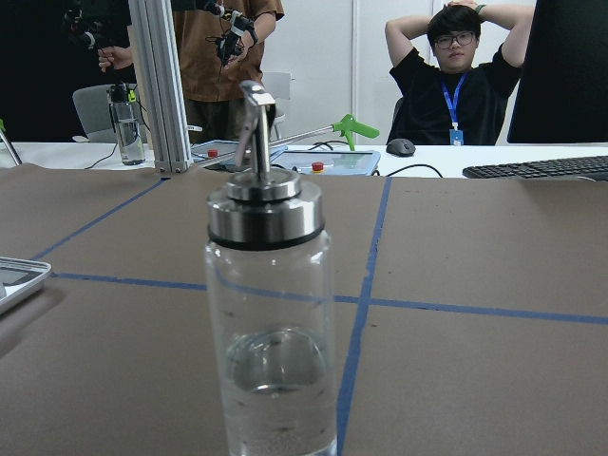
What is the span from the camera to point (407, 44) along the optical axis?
73.49 inches

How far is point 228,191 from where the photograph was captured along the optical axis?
19.1 cm

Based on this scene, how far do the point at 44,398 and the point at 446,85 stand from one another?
5.698 ft

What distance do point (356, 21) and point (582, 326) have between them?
237.0 centimetres

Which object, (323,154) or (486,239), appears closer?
(486,239)

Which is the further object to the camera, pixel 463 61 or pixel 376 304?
pixel 463 61

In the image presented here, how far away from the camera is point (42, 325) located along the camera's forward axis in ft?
1.294

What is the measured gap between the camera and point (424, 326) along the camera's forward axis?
0.371 meters

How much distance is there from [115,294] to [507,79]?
170.1cm

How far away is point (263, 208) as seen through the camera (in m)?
0.182

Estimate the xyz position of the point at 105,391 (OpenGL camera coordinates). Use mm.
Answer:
(-143, -119, -315)

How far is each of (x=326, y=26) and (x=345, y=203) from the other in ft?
6.842

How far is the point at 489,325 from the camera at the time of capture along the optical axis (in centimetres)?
36.9

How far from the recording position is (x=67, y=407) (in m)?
0.303

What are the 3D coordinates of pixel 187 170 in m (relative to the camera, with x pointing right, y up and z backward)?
(-0.220, 0.105, -0.823)

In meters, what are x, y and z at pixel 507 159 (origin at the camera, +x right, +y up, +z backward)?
(0.554, 0.184, -1.200)

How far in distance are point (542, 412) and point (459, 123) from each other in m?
1.548

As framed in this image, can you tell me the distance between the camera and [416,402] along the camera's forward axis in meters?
0.295

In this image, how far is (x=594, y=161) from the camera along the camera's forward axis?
109.3cm

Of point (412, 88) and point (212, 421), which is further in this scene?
point (412, 88)

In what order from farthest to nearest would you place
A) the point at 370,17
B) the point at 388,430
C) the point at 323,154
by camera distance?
the point at 370,17
the point at 323,154
the point at 388,430

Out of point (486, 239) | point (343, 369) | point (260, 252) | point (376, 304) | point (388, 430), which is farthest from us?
point (486, 239)

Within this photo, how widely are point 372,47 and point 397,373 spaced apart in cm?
240.8
